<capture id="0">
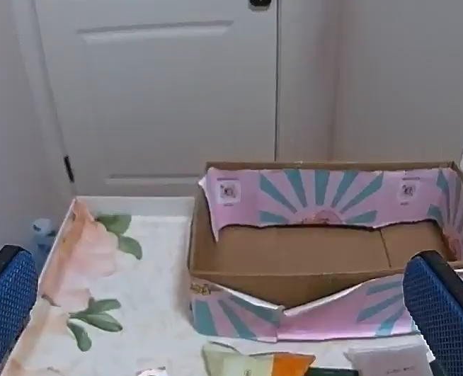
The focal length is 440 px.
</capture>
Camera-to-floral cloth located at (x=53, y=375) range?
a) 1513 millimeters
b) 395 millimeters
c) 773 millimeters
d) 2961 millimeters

b)

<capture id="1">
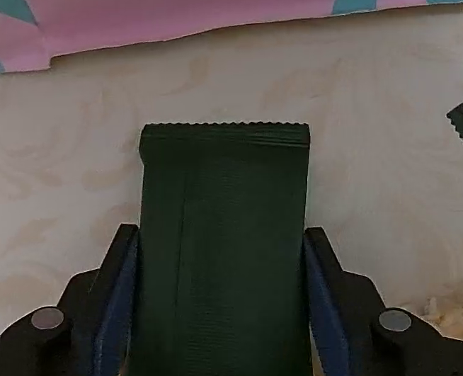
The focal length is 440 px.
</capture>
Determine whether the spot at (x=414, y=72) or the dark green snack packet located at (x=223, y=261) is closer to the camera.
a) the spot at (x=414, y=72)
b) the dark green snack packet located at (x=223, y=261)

b)

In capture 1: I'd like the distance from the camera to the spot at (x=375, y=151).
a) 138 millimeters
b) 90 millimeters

a)

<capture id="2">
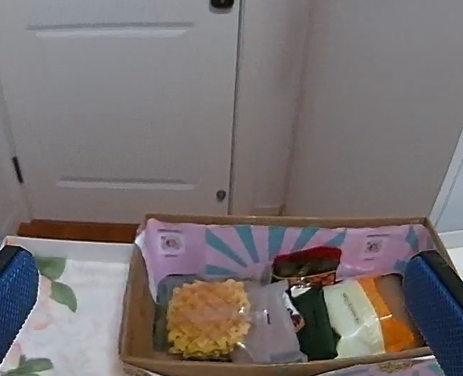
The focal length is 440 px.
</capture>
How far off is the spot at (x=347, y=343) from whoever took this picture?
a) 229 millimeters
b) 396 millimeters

b)

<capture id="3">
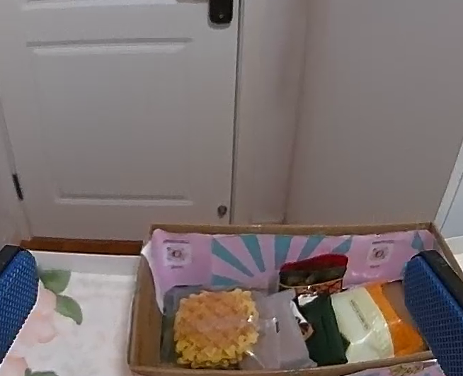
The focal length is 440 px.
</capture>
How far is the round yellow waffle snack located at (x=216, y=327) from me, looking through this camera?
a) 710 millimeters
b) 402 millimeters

b)

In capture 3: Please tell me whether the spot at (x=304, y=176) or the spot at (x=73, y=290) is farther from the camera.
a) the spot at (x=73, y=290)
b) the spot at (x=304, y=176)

b)

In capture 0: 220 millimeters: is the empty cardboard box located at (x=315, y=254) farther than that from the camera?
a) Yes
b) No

a)

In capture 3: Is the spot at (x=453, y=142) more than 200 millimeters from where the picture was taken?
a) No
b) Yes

b)

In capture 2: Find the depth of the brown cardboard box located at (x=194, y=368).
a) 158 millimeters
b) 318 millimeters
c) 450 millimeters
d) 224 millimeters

b)

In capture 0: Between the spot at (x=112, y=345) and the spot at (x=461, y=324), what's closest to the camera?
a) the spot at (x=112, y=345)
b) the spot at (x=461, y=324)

b)

